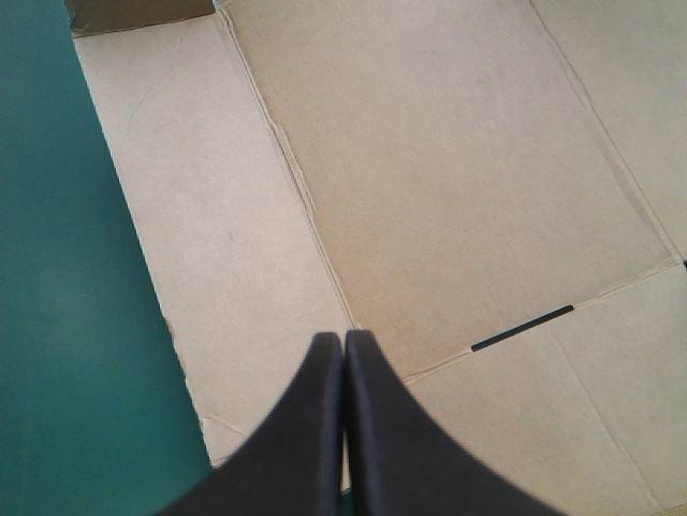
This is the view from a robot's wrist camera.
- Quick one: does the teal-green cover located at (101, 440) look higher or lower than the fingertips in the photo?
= lower
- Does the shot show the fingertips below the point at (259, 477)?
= no
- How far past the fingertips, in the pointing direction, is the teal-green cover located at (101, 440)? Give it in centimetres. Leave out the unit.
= 15
